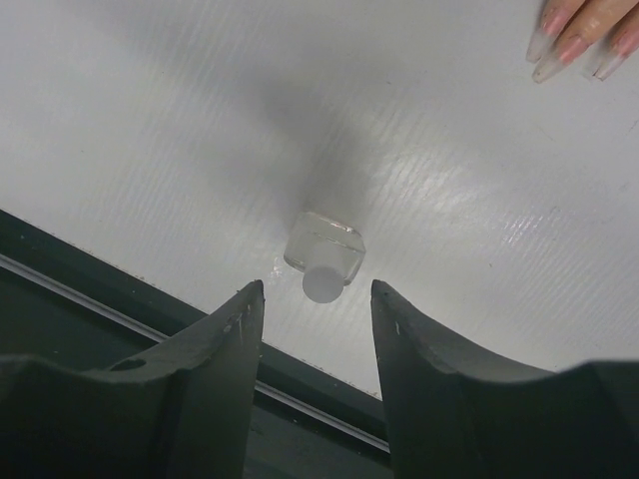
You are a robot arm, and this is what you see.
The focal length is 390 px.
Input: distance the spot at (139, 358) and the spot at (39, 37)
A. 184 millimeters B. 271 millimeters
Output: A.
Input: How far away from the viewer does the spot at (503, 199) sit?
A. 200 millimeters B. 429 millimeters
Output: A.
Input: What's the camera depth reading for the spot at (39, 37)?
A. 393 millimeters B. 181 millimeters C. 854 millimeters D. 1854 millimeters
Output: B.
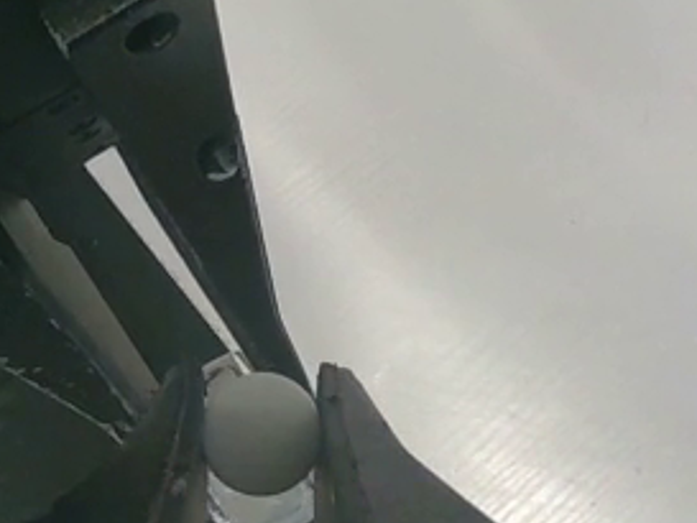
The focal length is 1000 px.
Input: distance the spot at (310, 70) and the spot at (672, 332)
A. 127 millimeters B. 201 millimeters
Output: B.
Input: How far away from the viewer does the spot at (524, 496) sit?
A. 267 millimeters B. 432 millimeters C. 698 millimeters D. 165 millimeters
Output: B.
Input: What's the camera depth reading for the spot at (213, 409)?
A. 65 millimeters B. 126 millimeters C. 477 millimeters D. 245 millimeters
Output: B.
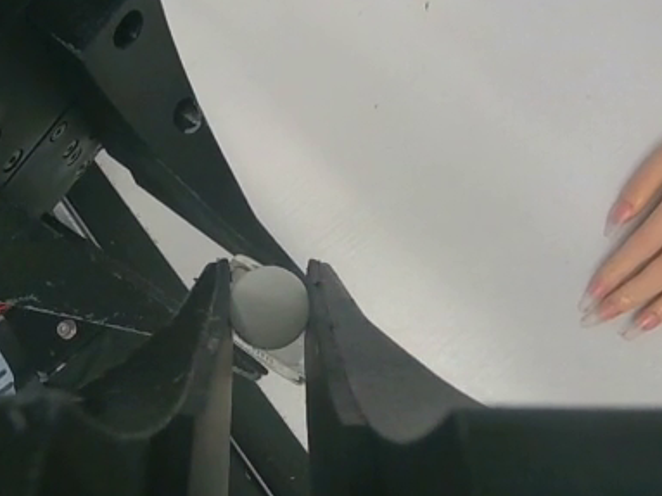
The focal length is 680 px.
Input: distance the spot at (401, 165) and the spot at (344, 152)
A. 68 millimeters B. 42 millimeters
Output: B.
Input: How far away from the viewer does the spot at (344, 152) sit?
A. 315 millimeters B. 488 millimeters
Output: B.
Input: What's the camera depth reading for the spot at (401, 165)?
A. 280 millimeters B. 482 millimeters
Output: B.
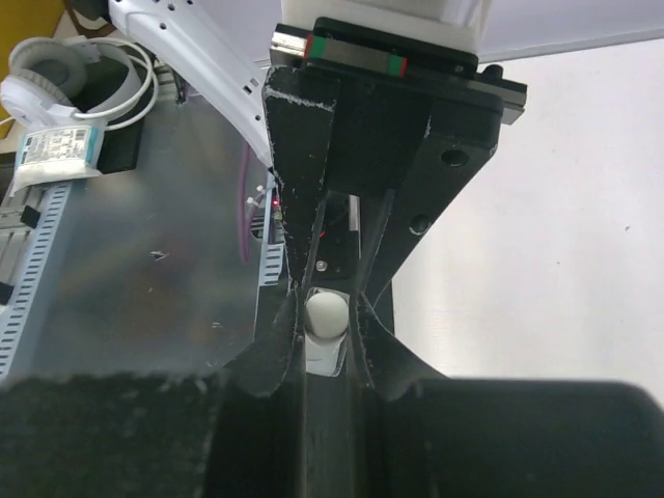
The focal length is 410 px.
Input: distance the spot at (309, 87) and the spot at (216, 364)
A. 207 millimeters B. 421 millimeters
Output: B.
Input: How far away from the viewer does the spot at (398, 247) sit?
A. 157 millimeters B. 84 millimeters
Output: A.
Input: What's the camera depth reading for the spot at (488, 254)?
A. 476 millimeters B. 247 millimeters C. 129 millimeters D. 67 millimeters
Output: A.
